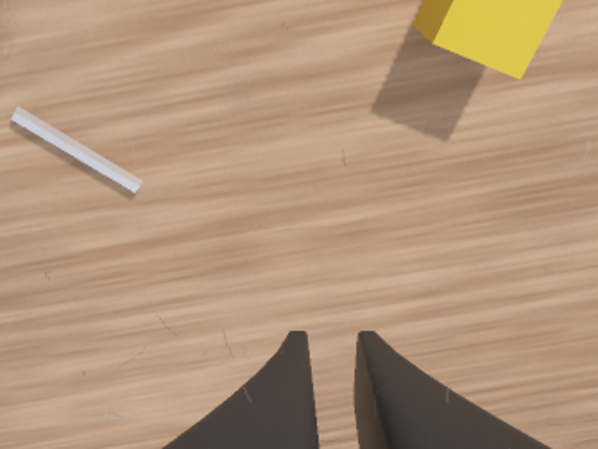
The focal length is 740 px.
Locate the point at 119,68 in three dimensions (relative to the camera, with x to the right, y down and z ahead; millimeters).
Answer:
(-49, -42, 198)

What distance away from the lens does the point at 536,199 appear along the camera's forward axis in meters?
0.22

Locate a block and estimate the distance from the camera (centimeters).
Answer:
(489, 8), 17.3 centimeters

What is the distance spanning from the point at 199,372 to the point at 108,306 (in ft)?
0.12

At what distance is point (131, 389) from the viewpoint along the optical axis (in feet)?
0.80

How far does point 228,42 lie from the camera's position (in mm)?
197

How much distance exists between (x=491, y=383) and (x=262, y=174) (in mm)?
108

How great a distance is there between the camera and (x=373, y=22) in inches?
7.76

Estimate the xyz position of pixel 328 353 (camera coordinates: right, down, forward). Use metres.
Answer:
(0.010, 0.042, 0.243)

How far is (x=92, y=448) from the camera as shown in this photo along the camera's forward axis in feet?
0.83

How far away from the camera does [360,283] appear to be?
0.23 meters

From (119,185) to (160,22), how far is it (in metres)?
0.05

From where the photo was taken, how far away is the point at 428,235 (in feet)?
0.74

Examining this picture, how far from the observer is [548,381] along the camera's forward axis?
25.3 cm
